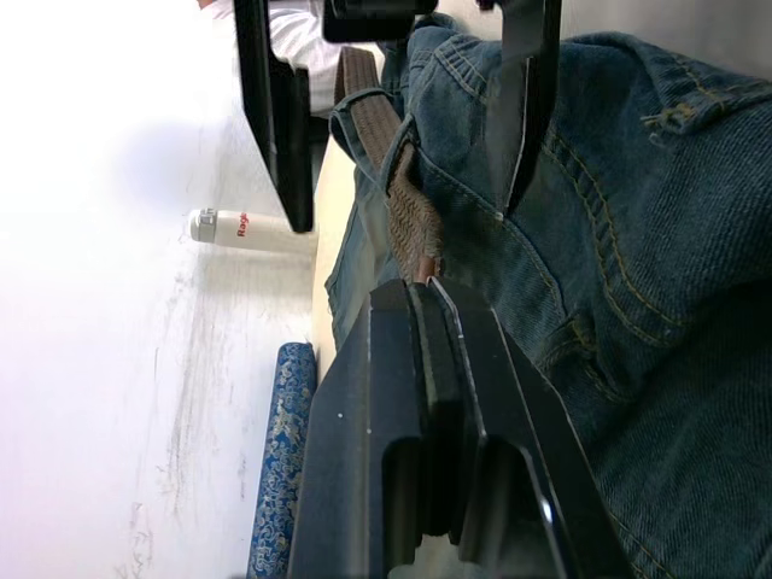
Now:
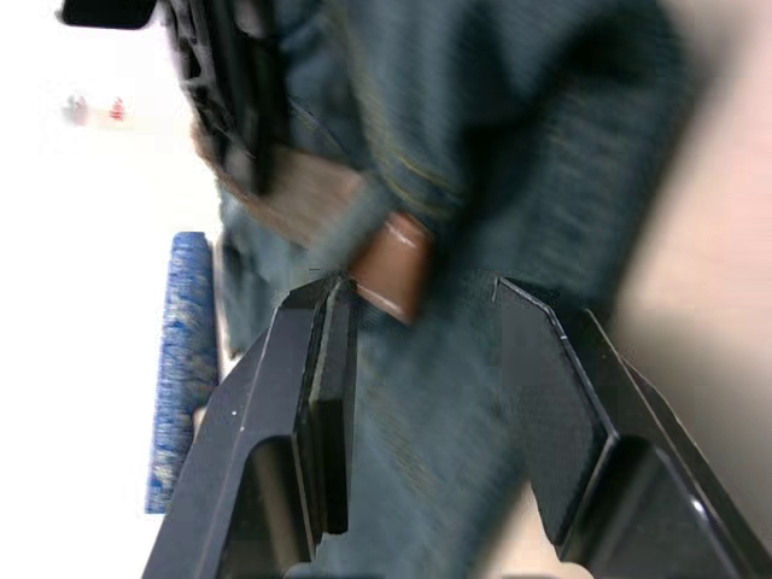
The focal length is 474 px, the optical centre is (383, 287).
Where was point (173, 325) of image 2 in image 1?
[278, 438]
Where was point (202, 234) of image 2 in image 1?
[309, 346]
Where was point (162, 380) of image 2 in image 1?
[265, 497]
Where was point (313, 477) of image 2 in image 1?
on the gripper
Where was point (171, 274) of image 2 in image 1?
[280, 386]
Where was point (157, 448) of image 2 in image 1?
[255, 573]
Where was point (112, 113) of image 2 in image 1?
[237, 231]
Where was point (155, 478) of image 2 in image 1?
out of view
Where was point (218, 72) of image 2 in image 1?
hidden
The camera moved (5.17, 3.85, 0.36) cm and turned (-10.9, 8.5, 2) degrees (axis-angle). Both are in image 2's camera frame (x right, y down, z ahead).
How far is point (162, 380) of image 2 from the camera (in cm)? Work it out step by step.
Match in image 1: (265, 497)
Lens distortion: small
Without the rotation = (265, 497) rotated by (10.9, -8.5, -2) degrees = (203, 408)
Parallax in x = 203 − 162 = 41 px
Pixels from centre = 203 − 383 = -180 px
Depth = (focal length × move right − pixels from centre × move ahead) / parallax = (474 × 5.17 − (-180) × 0.36) / 41 = (2450.58 − (-64.8)) / 41 = 2515.38 / 41 = 61.4 cm
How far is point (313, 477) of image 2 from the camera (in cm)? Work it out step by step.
Match in image 1: it moves with the camera, so can't triangulate
Depth ≈ 6.3 cm
